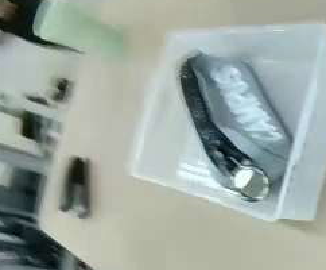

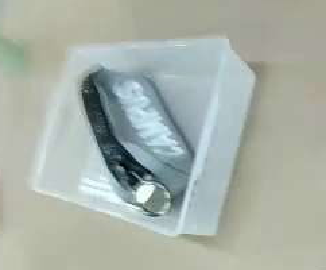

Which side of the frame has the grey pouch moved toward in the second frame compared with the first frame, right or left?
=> left
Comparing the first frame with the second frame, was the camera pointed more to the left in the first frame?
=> yes
